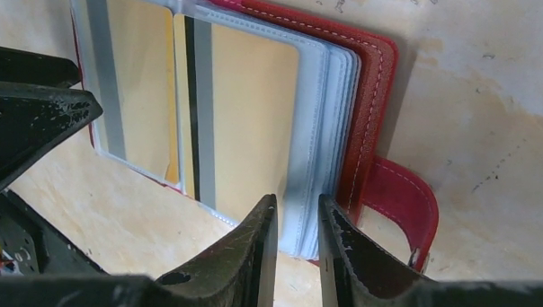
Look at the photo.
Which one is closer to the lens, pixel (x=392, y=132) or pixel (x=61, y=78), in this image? pixel (x=392, y=132)
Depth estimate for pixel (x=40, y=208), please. roughly 341 mm
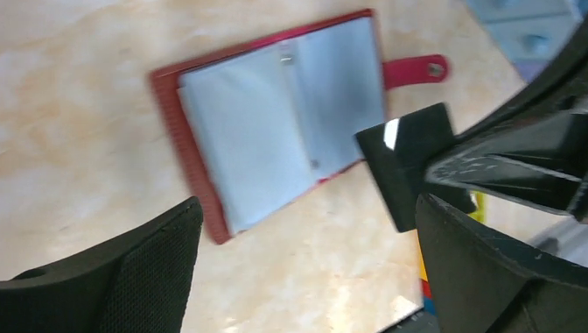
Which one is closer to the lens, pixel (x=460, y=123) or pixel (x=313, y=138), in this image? pixel (x=313, y=138)
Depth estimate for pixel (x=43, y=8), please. roughly 161 mm
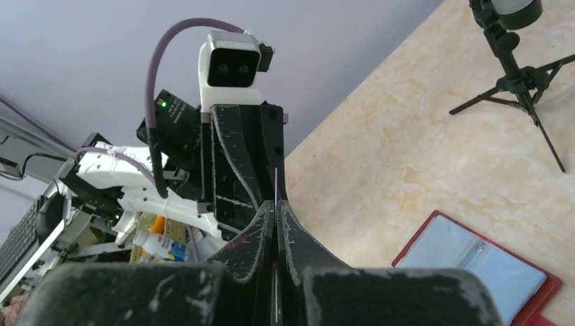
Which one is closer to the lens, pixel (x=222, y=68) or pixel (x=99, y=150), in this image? pixel (x=222, y=68)
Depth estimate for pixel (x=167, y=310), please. roughly 30 mm
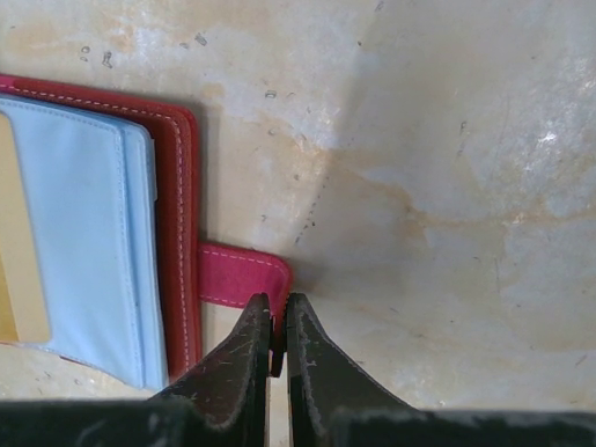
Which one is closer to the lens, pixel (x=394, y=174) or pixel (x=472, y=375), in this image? pixel (x=394, y=174)
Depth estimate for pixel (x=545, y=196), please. roughly 124 mm
